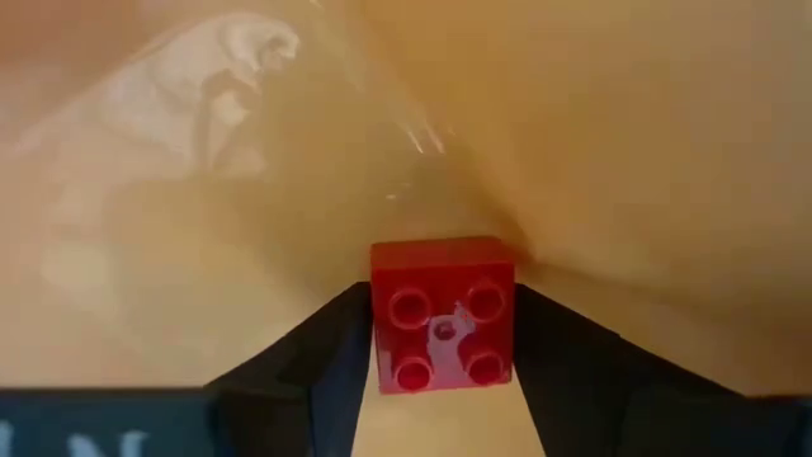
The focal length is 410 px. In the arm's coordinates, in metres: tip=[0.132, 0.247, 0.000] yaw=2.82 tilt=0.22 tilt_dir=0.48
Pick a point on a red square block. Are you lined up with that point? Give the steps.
Red square block: at (443, 315)
Going straight down, the gripper lands at: (442, 298)
Gap right in the image ≈ 0.002 m
Gap up in the image ≈ 0.008 m (measured parallel to the ground, though from here the point appears below the landing spot)
Image right, in the arm's axes = (cos(yaw), sin(yaw)) = (cos(2.82), sin(2.82)) = (-0.949, 0.316)
Image up, in the arm's axes = (-sin(yaw), cos(yaw)) = (-0.316, -0.949)
Move = gap right × image right + gap up × image up = 0.002 × (-0.949, 0.316) + 0.008 × (-0.316, -0.949) = (-0.004, -0.007) m
New position = tip + move = (0.132, 0.247) + (-0.004, -0.007) = (0.128, 0.240) m
Length of the move = √((-0.004)² + (-0.007)²) = 0.008 m
Lined up (within 0.02 m)? 0.008 < 0.02, so yes
